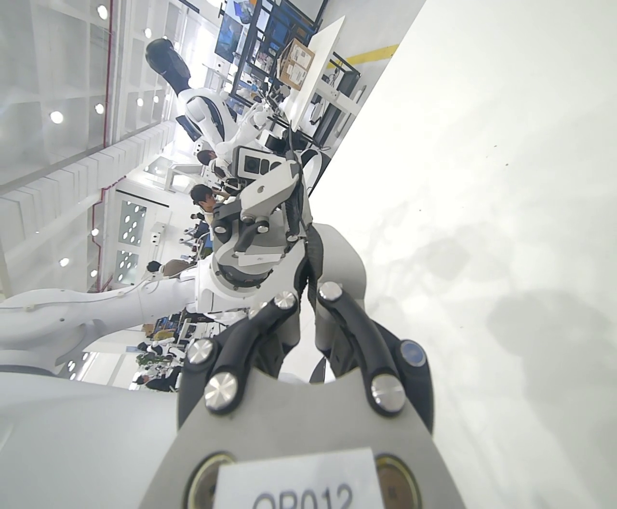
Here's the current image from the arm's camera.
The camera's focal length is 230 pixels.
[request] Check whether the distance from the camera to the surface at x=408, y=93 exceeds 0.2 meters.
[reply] Yes
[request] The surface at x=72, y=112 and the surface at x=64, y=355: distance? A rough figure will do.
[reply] About 5.49 meters
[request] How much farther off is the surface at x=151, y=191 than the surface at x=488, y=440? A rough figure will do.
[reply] About 4.58 meters
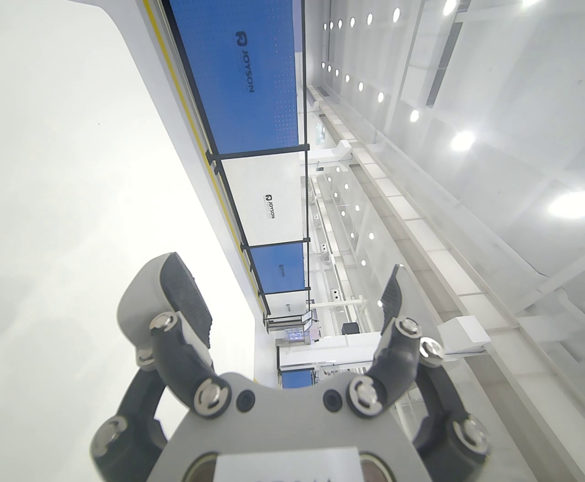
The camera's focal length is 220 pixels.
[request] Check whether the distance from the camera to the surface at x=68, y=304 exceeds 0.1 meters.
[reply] Yes
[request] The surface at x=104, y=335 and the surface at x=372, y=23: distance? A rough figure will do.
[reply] About 8.10 meters
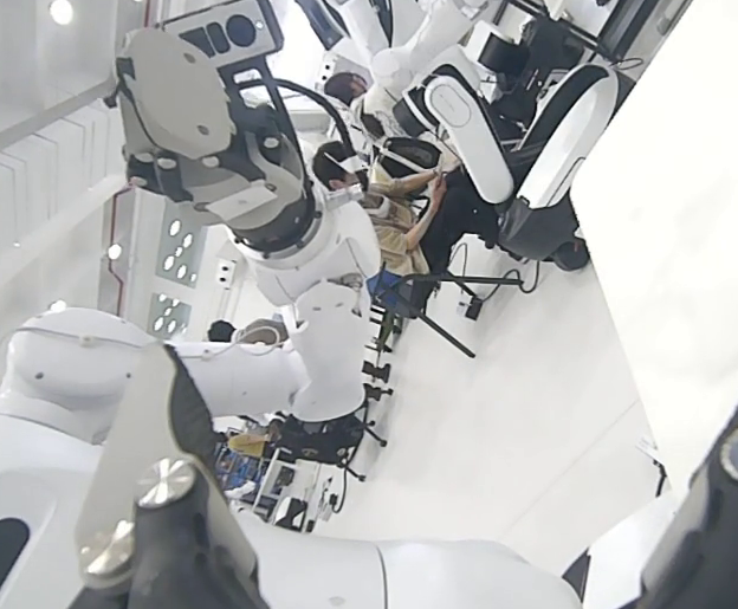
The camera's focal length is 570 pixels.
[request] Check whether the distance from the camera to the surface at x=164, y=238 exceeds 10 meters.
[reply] No
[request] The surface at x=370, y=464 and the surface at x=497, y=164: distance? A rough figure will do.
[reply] About 3.07 meters
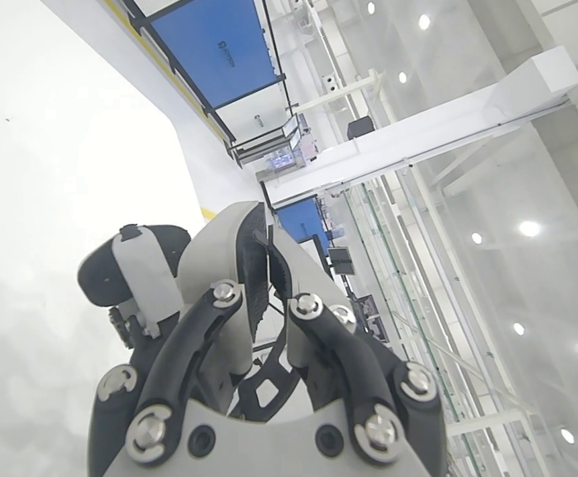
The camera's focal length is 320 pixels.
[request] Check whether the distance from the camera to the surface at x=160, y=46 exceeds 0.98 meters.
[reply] Yes
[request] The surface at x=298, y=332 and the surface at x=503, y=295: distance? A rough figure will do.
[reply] About 5.24 meters
